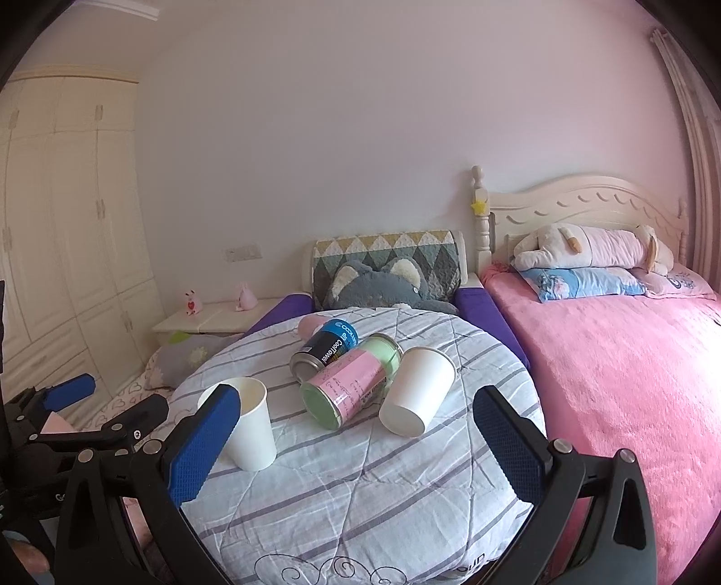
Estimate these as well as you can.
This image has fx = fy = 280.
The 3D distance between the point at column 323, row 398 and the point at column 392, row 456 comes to 0.10m.
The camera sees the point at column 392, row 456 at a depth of 0.24m.
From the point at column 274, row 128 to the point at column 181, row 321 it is 1.26m.
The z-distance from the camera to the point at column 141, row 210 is 1.59m.
